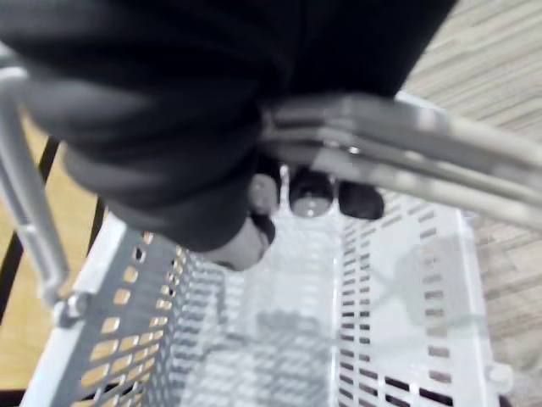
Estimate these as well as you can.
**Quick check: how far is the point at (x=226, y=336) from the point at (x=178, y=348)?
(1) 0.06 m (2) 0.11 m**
(1) 0.06 m

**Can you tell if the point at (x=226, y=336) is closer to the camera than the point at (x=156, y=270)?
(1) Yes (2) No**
(2) No

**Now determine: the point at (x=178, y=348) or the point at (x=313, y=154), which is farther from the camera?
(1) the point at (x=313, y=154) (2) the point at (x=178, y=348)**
(2) the point at (x=178, y=348)

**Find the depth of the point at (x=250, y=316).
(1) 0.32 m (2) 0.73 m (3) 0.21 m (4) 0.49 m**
(1) 0.32 m

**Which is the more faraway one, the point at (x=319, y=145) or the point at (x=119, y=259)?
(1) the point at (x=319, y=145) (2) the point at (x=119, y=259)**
(2) the point at (x=119, y=259)

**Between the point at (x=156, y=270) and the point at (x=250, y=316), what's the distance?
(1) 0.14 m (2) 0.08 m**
(1) 0.14 m

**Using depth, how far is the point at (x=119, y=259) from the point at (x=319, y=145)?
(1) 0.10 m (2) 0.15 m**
(2) 0.15 m

